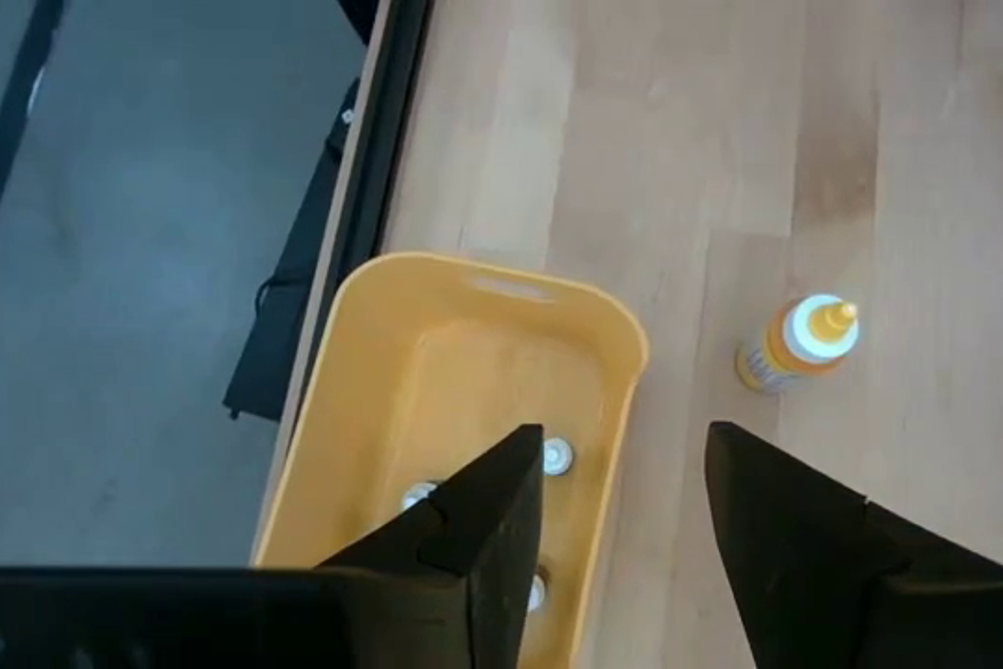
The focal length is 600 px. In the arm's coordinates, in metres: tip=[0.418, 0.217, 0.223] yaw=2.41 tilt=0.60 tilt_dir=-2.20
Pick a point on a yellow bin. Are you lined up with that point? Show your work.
Yellow bin: at (476, 350)
Spot straight below the gripper: (624, 475)
Error right in the image ≈ -0.081 m
Error up in the image ≈ 0.070 m
Image right, in the arm's axes = (cos(yaw), sin(yaw)) = (cos(2.41), sin(2.41)) = (-0.744, 0.668)
Image up, in the arm's axes = (-sin(yaw), cos(yaw)) = (-0.668, -0.744)
Move = error right · image right + error up · image up = -0.081 · (-0.744, 0.668) + 0.070 · (-0.668, -0.744) = (0.014, -0.106) m
Goal = tip + move = (0.418, 0.217) + (0.014, -0.106) = (0.432, 0.111) m
Distance to move = √(0.014² + (-0.106)²) = 0.107 m
Lined up (within 0.02 m)? 0.107 ≥ 0.02, so no
